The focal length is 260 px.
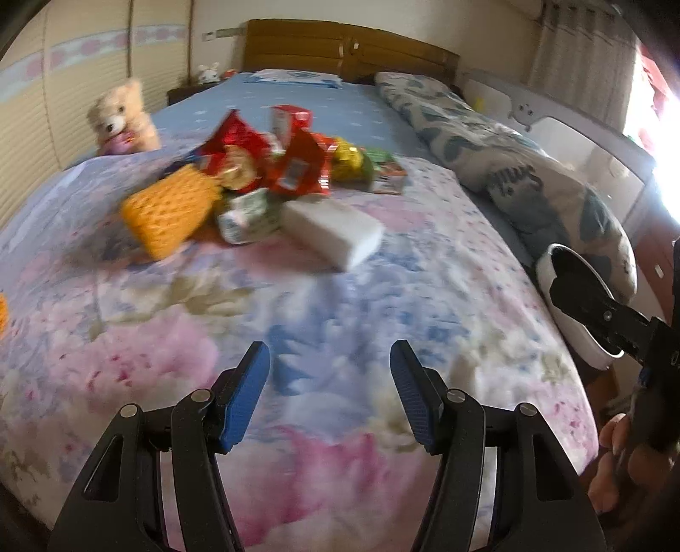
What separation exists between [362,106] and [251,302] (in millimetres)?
1245

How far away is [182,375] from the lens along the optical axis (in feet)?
0.444

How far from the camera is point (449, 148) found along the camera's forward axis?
2.014 ft

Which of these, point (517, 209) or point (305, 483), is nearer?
point (305, 483)

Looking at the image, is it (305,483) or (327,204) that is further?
(327,204)

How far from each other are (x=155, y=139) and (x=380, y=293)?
1.862 ft

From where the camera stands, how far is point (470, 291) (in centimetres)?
21.7

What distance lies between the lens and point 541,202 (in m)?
0.390

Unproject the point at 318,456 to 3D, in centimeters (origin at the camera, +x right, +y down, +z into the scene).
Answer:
(-0.5, 9.5, 11.7)

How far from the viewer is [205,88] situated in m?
1.465

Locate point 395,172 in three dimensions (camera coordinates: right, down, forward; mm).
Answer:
(84, -132, 301)

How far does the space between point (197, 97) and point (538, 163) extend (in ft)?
4.735

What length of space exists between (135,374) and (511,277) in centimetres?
35.2

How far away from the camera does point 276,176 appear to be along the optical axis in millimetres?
224

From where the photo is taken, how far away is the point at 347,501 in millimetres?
101

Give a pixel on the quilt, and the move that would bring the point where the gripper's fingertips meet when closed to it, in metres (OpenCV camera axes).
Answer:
(340, 306), offset (0.009, -0.015, 0.058)

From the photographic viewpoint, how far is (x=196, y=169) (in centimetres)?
19.3

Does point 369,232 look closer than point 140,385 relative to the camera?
No
